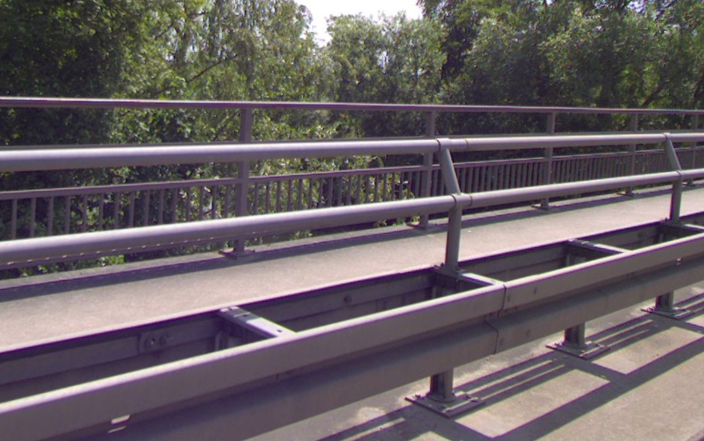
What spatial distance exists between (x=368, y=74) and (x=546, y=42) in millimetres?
8907

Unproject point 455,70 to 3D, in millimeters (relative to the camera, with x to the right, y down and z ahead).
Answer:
(5999, -8397, 46791)

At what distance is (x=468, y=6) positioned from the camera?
143 feet

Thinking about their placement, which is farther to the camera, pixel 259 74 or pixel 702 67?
pixel 702 67

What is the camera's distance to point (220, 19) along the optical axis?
13.6 metres

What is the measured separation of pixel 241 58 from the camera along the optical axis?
14.1 m

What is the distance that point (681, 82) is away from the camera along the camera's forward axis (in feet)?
131

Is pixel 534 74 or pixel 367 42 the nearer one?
pixel 534 74

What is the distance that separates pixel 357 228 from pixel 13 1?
530 cm

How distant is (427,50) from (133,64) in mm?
31424

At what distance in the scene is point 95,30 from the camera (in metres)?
9.96

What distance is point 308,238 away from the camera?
11745 millimetres

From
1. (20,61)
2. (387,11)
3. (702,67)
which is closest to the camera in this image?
(20,61)

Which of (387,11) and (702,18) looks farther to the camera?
(387,11)

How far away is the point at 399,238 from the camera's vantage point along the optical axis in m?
49.3

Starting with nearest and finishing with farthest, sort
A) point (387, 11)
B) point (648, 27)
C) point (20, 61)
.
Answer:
point (20, 61) < point (648, 27) < point (387, 11)

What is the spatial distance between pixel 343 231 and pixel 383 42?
112ft

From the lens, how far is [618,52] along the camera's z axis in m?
33.3

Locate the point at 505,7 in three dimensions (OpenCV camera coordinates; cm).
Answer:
(789, -1063, 4163)

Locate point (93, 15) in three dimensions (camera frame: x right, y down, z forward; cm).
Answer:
(-329, -249, 961)

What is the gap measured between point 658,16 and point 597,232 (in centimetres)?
3455

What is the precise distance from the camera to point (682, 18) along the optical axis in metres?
38.5

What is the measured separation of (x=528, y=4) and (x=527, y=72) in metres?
3.36
